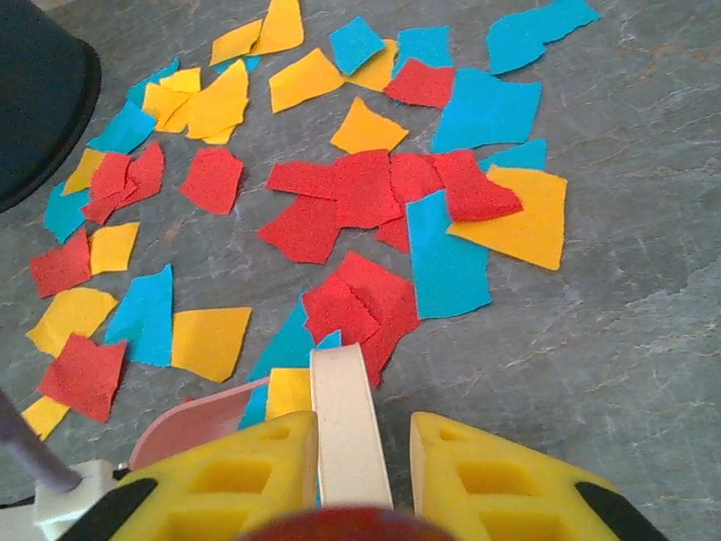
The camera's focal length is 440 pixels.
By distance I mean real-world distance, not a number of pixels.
The distance from the spot at 597,441 to the spot at 388,433 is 0.105 m.
Relative to the camera, the spot at 512,275 sits at a depth of 0.250 m.
Measured from the camera, the farther of the spot at 597,441 and the spot at 150,216 is the spot at 150,216.
The z-distance from the camera to the spot at 558,333 is 0.232 m.
The spot at 388,433 appears at a camera distance of 0.243 m.
Relative to the camera, the spot at 611,111 sits at a depth of 0.263 m.
The estimated depth of the spot at 614,299 from the camera is 0.228 m.
